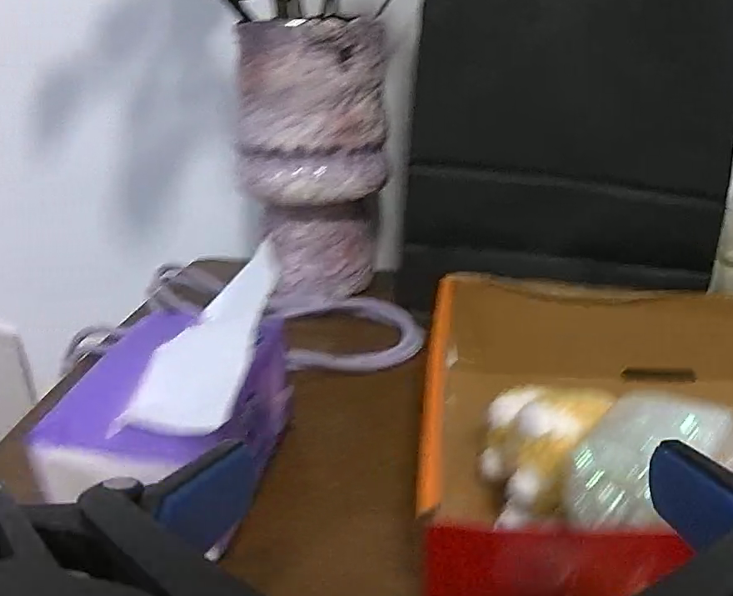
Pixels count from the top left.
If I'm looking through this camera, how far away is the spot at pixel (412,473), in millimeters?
Looks like 343 mm.

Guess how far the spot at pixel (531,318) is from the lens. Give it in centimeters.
41.5 cm from the camera.

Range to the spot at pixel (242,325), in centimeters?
Depth: 28.7 cm.

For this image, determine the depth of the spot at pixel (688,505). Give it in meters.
0.110 m or so.

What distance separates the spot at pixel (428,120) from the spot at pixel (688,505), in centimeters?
About 38.3 cm.

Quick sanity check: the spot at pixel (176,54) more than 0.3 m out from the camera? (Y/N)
Y.

